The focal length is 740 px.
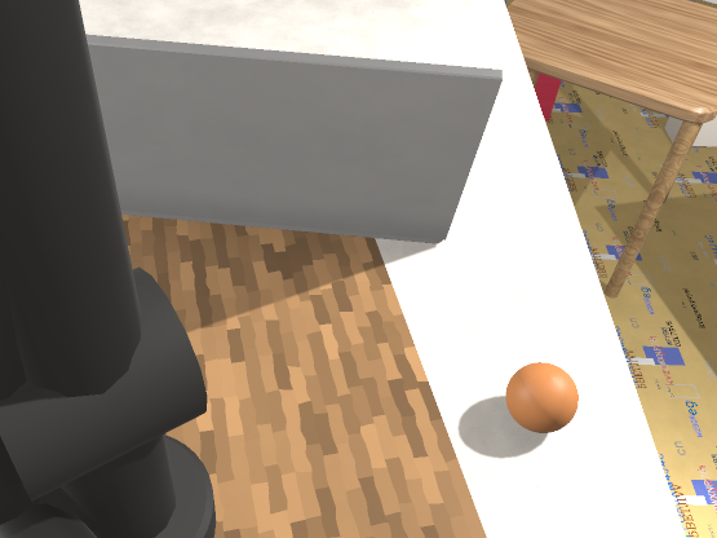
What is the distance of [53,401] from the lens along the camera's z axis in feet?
0.997

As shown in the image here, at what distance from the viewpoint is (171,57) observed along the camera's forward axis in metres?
0.470

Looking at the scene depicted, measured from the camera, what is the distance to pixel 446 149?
54.0 centimetres

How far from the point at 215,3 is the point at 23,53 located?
32.39 inches

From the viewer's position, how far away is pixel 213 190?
61.7cm

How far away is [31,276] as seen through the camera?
257mm

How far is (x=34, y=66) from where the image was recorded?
0.695ft

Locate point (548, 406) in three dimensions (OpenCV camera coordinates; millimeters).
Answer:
(127, 93, 505)

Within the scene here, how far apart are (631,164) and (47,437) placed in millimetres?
1860

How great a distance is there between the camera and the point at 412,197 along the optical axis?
0.603 meters

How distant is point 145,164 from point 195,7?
0.455 meters

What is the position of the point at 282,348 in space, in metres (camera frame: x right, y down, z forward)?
(-0.059, 0.062, 0.572)

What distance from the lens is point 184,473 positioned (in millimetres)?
451

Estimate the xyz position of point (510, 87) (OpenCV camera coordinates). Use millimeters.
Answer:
(176, -210, 874)

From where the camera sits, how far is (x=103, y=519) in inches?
15.14
